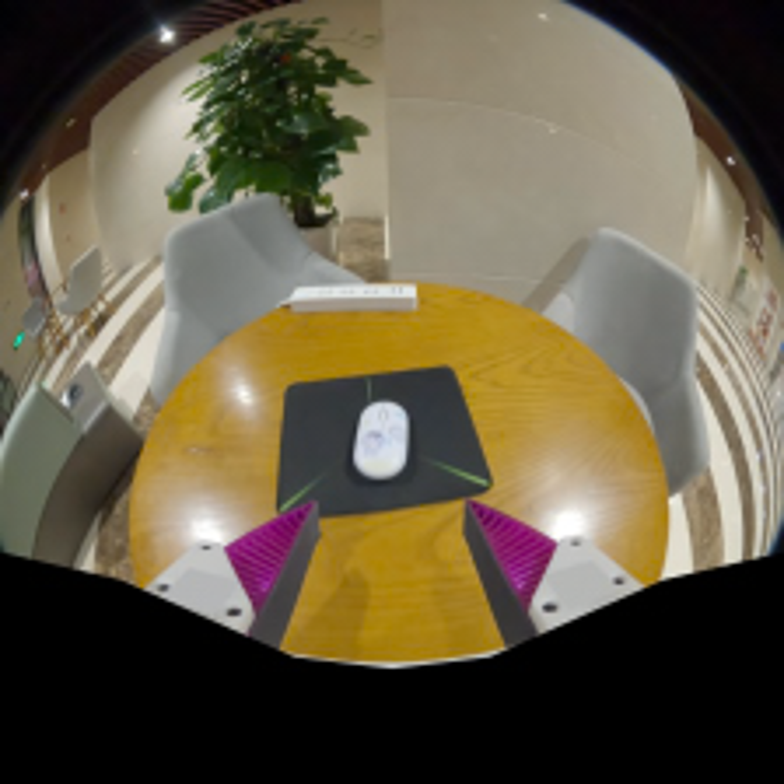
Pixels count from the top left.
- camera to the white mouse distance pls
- Along the camera's viewing axis, the white mouse is 0.344 meters out.
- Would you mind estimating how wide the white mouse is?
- In reality, the white mouse is 0.059 meters wide.
